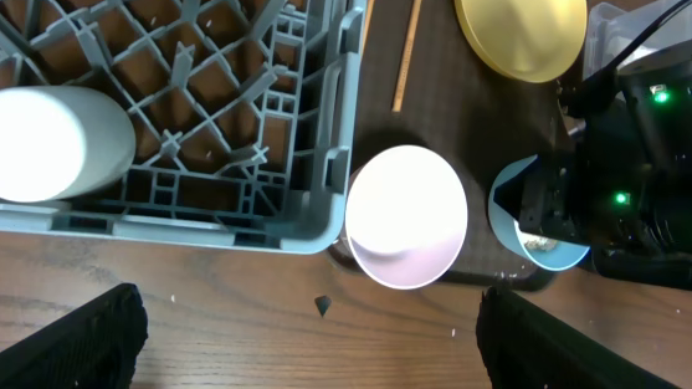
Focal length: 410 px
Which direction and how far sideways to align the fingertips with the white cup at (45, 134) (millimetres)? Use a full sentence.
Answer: To be in line with the white cup at (45, 134), the fingertips should slide 128 mm to the left.
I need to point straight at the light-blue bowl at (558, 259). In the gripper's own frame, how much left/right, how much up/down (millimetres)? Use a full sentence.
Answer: The in-plane displacement from the gripper axis to the light-blue bowl at (558, 259) amounts to 250 mm to the right and 185 mm down.
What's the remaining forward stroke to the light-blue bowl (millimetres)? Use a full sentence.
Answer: Projected onto the approach axis, the distance from the fingertips to the light-blue bowl comes to 245 mm.
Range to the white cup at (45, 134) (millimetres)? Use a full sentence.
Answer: From the viewpoint of this photo, the white cup at (45, 134) is 198 mm away.
